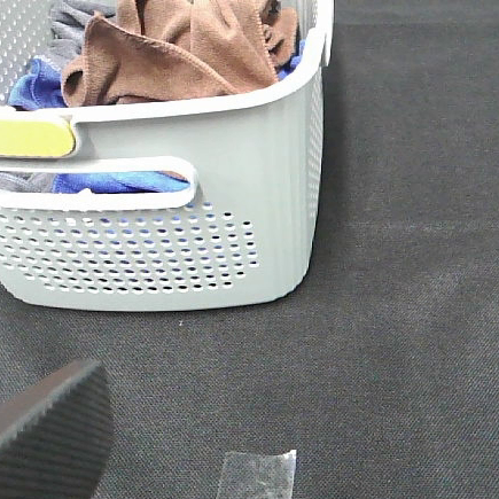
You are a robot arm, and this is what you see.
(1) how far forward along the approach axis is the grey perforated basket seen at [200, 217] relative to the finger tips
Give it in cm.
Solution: Around 21.3 centimetres forward.
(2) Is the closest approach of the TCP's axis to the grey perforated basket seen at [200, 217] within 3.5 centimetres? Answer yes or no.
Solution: no
